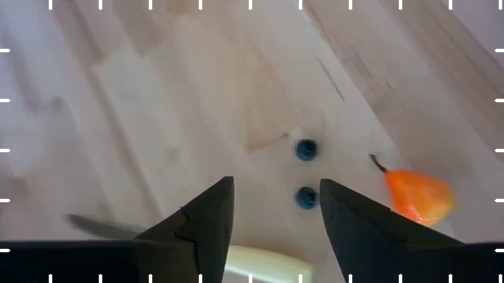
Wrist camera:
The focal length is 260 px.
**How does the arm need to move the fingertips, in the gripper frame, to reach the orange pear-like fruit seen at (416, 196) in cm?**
Right by 7.9cm, then down by 2.0cm, then forward by 2.5cm.

